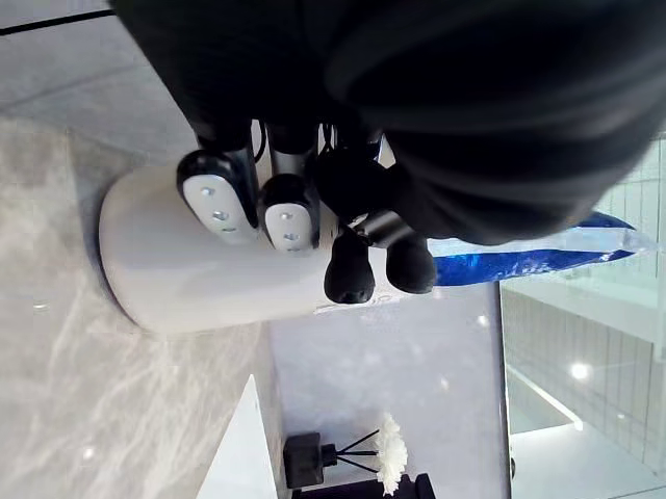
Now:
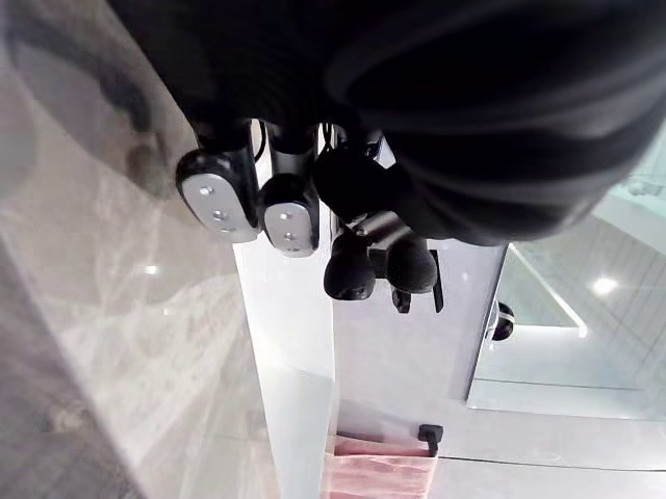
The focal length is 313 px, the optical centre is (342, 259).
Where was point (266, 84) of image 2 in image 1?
on the gripper
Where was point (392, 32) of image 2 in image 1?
on the gripper
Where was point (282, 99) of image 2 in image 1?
on the gripper
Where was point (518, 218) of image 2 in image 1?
on the gripper
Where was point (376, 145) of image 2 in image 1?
on the gripper
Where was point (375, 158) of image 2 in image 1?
on the gripper
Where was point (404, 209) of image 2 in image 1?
on the gripper
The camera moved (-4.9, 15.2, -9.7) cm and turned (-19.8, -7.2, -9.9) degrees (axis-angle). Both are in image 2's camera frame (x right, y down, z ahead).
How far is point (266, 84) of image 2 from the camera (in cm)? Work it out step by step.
In image 1: it moves with the camera, so can't triangulate
Depth by eye ≈ 6.4 cm
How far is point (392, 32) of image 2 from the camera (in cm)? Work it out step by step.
In image 1: it moves with the camera, so can't triangulate
Depth by eye ≈ 4.5 cm
